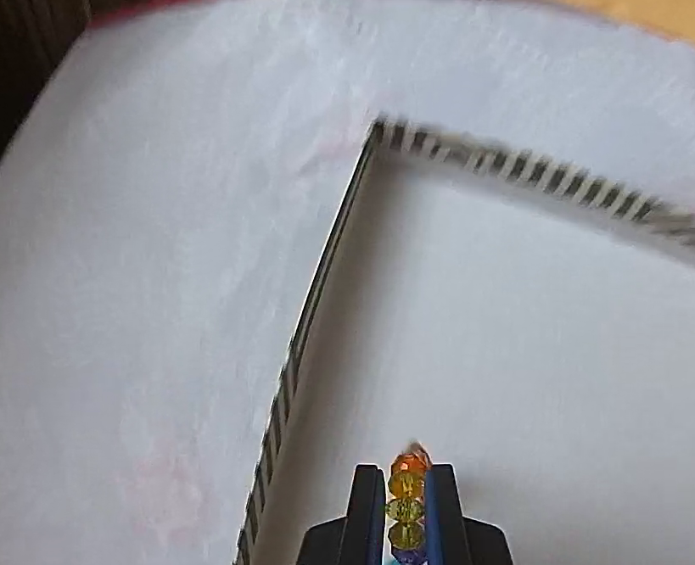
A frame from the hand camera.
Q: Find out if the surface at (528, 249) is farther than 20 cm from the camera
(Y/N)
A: Y.
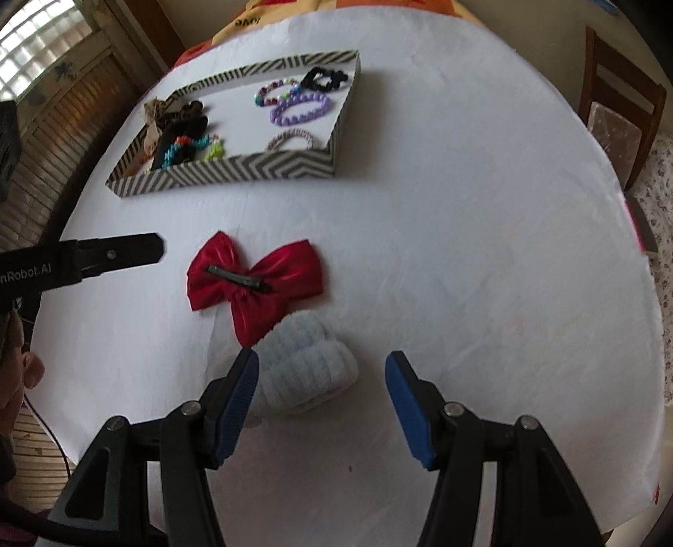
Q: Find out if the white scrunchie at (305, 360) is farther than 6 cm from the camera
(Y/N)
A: Y.
